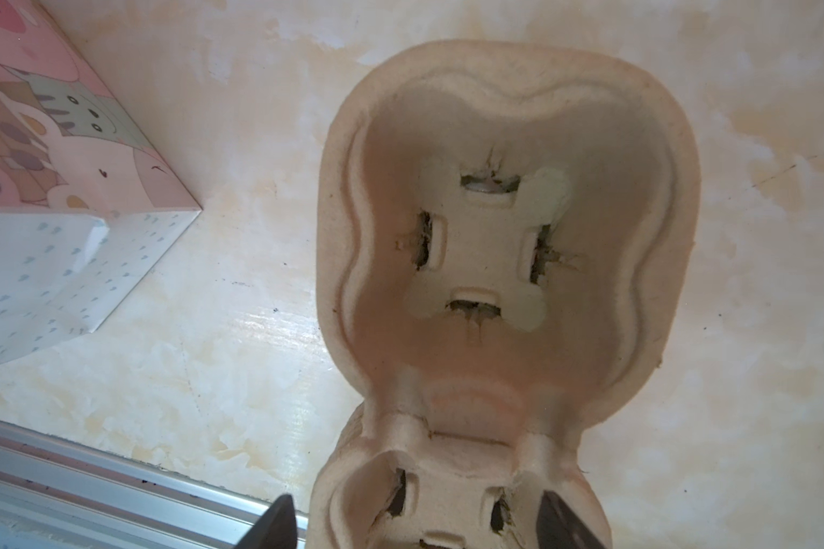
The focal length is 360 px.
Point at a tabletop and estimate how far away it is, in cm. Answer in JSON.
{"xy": [257, 334], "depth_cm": 21.1}
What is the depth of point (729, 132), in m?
0.16
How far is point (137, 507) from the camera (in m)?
0.26
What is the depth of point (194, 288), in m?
0.21
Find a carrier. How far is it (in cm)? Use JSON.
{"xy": [508, 345], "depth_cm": 13.5}
